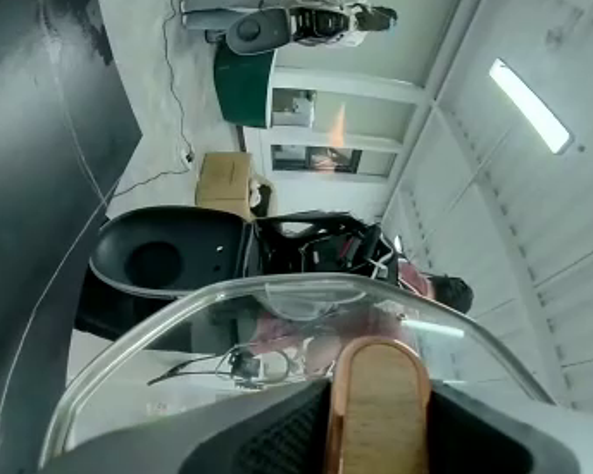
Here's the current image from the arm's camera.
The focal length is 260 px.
For this image, determine the depth of the surface at [464, 273]. (Unit: metres)
Answer:
about 2.62 meters
Give me the range from the camera to the surface at [449, 230]. (Unit: metres)
Answer:
about 2.99 meters
What distance is there between the surface at [574, 100] and the surface at [147, 192]? (Unit: metres)
Answer:
about 3.04 meters
Which of the surface at [499, 112] and the surface at [147, 192] is at the front, depth-wise?
Answer:
the surface at [147, 192]
distance from the surface at [499, 112] to the surface at [449, 230]? (Unit: metres)
Answer:
about 1.59 meters
Which one is less deep in the scene, the surface at [228, 166] or the surface at [521, 276]?
Answer:
the surface at [521, 276]
Where along the depth axis is the surface at [574, 100], counting from the camera? (Unit: metres)
Answer:
about 1.08 meters
